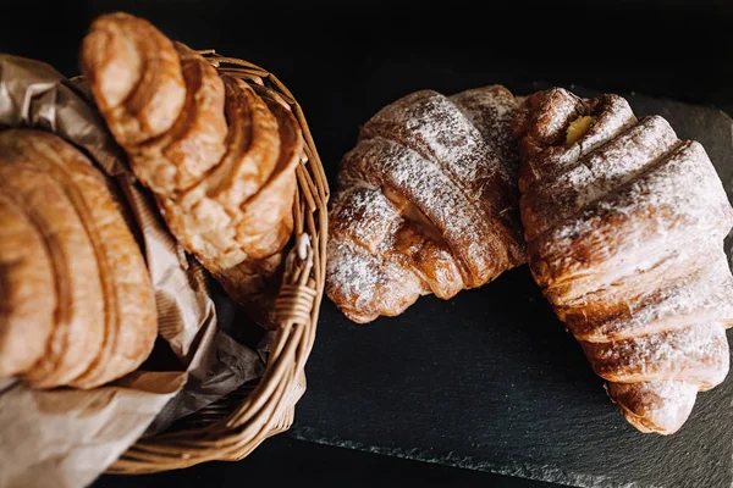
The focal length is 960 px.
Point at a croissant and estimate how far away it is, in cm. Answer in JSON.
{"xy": [200, 150], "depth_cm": 45.5}
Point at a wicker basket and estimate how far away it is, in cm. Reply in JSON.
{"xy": [291, 336], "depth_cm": 48.1}
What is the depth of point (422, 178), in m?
0.55
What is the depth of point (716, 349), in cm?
53.1
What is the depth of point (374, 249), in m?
0.56
